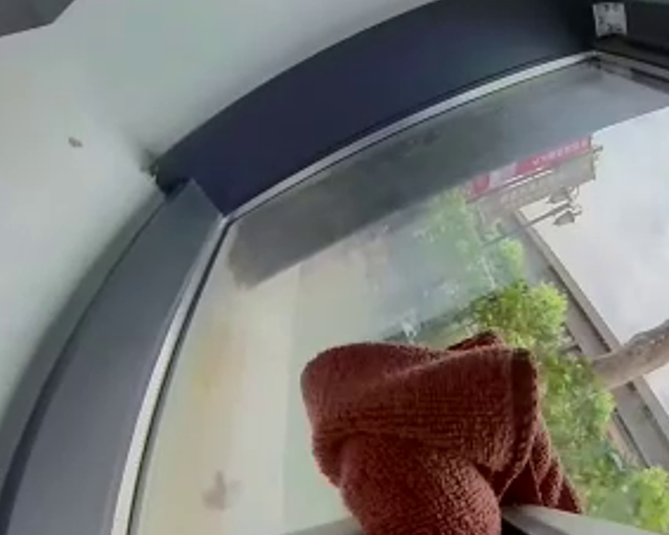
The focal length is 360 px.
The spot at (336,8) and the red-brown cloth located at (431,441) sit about 0.499m from each other.
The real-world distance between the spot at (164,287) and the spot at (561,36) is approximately 0.552m.
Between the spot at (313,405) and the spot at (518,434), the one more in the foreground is the spot at (518,434).
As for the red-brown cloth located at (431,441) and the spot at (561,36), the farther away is the spot at (561,36).
